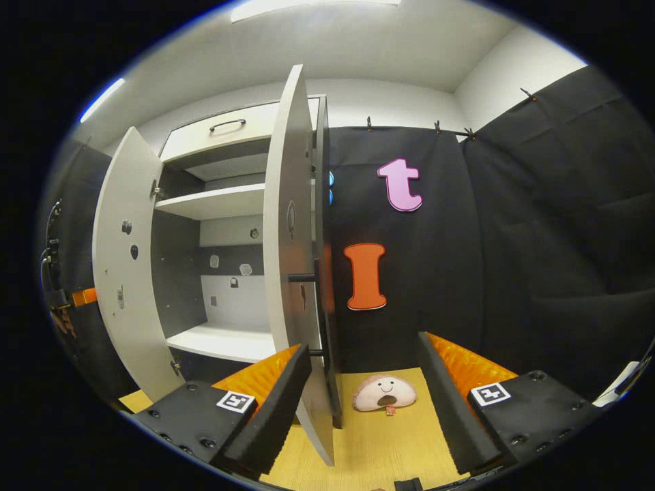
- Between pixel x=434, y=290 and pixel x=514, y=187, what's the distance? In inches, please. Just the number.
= 25.9
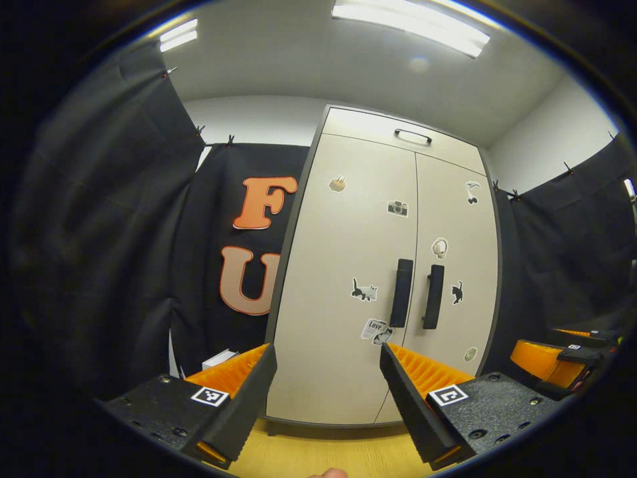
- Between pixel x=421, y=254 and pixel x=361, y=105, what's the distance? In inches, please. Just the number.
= 92.7
